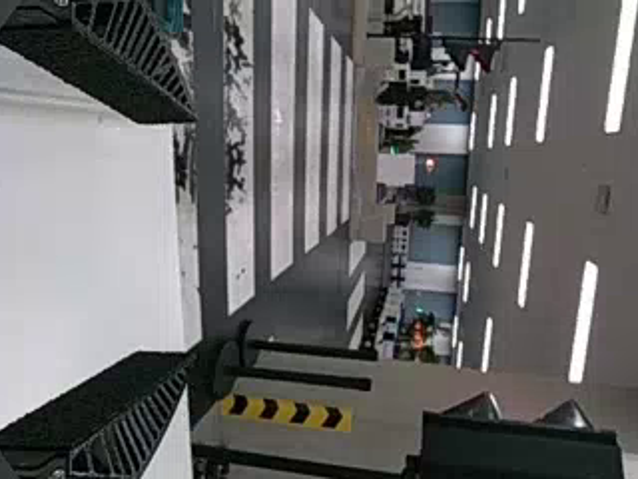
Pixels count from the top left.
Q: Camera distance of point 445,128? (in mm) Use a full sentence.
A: Point 445,128 is at a depth of 12454 mm.
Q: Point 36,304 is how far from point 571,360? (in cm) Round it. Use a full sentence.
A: Measured in 3D, the distance from point 571,360 to point 36,304 is 477 cm.
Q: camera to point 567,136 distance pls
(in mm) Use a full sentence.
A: The depth of point 567,136 is 4719 mm.
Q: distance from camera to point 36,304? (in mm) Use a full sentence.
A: The camera sees point 36,304 at a depth of 442 mm.
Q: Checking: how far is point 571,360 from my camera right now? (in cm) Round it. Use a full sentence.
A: Point 571,360 is at a depth of 413 cm.
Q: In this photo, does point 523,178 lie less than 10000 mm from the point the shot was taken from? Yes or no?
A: Yes
